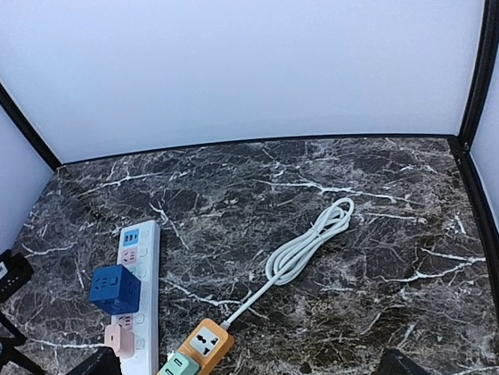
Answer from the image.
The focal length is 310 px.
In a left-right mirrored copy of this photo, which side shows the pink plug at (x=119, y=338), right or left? Right.
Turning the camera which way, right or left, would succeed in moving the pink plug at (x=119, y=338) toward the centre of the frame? Left.
